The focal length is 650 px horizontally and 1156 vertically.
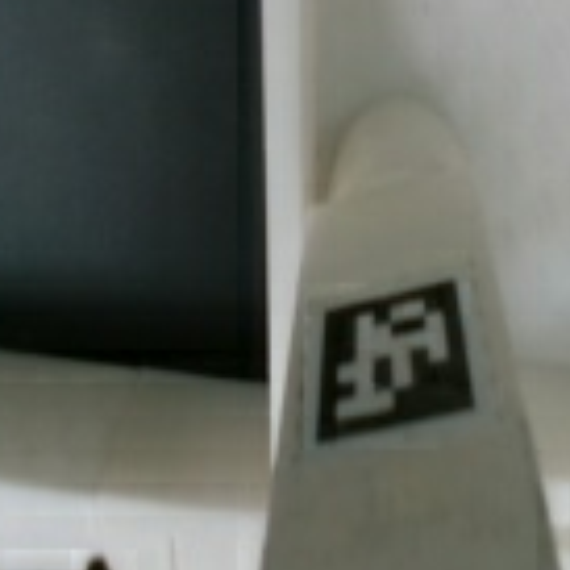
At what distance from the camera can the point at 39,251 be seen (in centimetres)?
16.2

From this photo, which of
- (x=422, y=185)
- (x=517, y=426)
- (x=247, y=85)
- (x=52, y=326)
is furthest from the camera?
(x=52, y=326)

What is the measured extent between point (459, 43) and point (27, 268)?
10.5 cm

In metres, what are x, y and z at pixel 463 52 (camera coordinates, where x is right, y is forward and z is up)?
(0.038, 0.135, 0.028)

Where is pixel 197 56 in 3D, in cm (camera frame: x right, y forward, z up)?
(-1.9, 14.4, 2.8)

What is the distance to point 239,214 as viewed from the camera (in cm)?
15.2

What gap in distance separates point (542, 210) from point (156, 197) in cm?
8.8

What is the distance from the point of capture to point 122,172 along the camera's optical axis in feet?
0.51

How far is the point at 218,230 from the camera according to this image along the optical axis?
15.4cm

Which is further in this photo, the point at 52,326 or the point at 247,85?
the point at 52,326

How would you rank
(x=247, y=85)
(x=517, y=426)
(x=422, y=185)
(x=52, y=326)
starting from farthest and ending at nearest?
1. (x=52, y=326)
2. (x=247, y=85)
3. (x=422, y=185)
4. (x=517, y=426)

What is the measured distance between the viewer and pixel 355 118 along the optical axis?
14.1 centimetres

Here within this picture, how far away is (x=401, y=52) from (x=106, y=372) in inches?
3.17

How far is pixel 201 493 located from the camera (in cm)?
13.7

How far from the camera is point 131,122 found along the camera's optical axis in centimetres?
15.1

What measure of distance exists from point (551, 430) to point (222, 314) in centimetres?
7.7

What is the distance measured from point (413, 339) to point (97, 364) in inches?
3.73

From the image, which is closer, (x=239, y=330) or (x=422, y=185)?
(x=422, y=185)

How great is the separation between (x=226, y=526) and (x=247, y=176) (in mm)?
44

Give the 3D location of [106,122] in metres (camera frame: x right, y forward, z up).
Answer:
(-0.040, 0.151, 0.020)

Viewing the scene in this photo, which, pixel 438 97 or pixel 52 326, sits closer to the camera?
pixel 438 97

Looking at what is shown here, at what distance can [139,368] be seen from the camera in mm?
162

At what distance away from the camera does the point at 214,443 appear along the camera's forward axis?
0.14 metres
